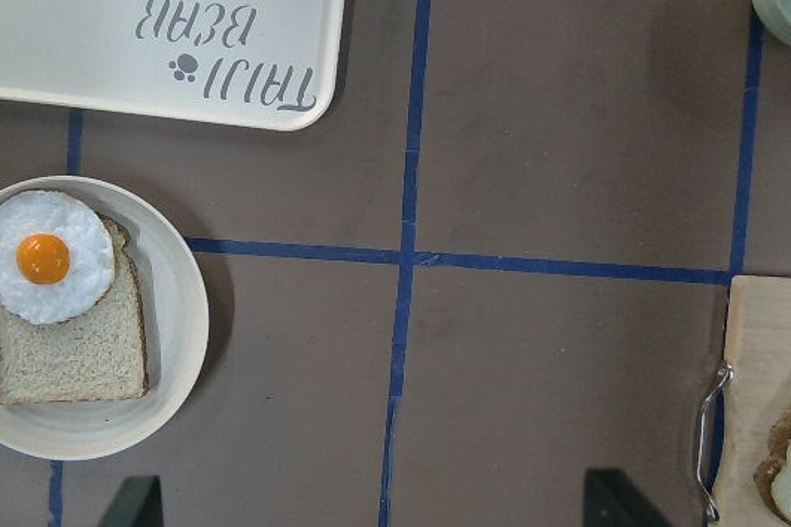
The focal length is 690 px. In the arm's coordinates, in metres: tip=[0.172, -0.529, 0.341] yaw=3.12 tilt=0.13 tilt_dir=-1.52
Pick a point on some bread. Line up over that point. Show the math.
Bread: at (84, 358)
Spot straight below the gripper: (341, 326)
Gap right in the picture ≈ -0.182 m
Gap up in the picture ≈ -0.016 m
Picture right, in the arm's axes = (cos(yaw), sin(yaw)) = (cos(3.12), sin(3.12)) = (-1.000, 0.022)
Picture up, in the arm's axes = (-sin(yaw), cos(yaw)) = (-0.022, -1.000)
Move = gap right · picture right + gap up · picture up = -0.182 · (-1.000, 0.022) + (-0.016) · (-0.022, -1.000) = (0.182, 0.012) m
Goal = tip + move = (0.172, -0.529) + (0.182, 0.012) = (0.354, -0.517) m
Length of the move = √(0.182² + 0.012²) = 0.182 m
Lined up already (within 0.02 m)? 0.182 ≥ 0.02, so no
